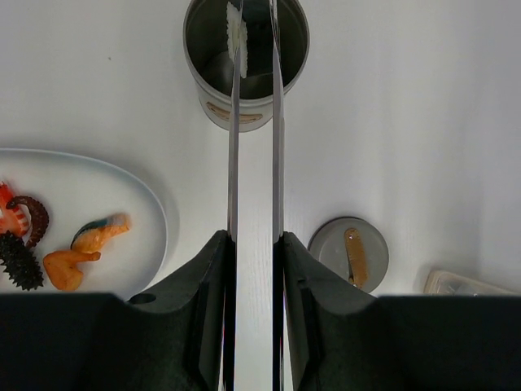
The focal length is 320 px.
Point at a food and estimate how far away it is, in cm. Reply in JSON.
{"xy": [94, 234], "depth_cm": 37.9}
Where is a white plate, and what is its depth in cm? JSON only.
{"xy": [80, 189], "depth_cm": 38.2}
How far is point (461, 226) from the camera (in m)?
0.445
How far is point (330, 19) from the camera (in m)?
0.415
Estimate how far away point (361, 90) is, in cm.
42.2
